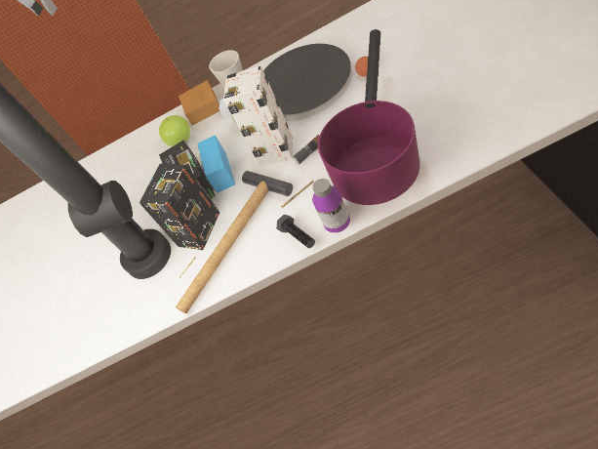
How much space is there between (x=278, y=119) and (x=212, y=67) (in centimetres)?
30.9

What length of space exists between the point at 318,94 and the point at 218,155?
0.895 feet

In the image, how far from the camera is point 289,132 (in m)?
1.138

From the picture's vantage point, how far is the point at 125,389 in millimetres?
2000

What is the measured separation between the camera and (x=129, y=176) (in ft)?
4.120

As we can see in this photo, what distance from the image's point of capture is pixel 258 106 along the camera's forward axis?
1.004 meters

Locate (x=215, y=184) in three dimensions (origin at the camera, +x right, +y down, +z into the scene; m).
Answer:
(-0.174, -0.082, 1.116)

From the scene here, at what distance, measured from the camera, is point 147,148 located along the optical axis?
50.85 inches

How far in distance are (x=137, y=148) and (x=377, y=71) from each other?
0.613 meters

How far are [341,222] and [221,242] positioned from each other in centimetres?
23.2

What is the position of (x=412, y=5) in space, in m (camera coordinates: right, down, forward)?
(0.259, -0.505, 1.284)

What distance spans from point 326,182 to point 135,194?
0.513 m

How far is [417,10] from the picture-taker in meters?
1.269

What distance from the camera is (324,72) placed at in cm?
124.1

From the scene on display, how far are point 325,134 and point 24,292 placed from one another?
0.738 meters

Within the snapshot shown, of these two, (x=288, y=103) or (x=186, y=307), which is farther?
(x=288, y=103)

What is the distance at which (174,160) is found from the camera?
3.691 ft

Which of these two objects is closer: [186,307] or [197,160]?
[186,307]

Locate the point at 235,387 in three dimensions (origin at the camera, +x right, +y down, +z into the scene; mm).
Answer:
(-222, 572, 1879)

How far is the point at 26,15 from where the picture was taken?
1940 mm
